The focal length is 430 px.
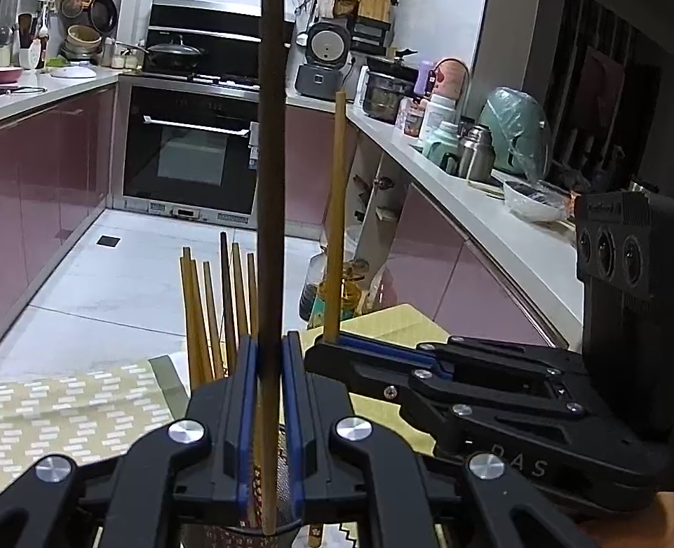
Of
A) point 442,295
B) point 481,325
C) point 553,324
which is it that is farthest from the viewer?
point 442,295

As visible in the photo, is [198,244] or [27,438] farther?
[198,244]

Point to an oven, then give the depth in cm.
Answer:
(191, 147), 215.6 cm

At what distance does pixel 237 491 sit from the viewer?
0.070 m

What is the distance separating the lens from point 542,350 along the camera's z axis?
0.206m

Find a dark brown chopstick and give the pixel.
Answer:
(271, 147)

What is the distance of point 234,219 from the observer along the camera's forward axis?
7.805 feet

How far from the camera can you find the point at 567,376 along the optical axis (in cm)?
17.2

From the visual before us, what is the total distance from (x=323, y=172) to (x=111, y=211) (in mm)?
1226

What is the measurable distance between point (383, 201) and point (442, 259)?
68.1cm

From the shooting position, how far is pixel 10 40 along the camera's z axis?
1431 mm

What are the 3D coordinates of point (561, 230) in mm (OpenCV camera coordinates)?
(578, -97, 995)

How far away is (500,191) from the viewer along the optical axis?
1.169 m

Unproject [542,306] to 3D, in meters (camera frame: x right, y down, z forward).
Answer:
(0.335, 0.058, 0.644)

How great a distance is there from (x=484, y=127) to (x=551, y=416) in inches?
48.38

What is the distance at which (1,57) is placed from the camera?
1.426 m

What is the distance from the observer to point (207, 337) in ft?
0.839

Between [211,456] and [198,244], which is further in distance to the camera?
[198,244]

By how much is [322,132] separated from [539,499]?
7.423 feet
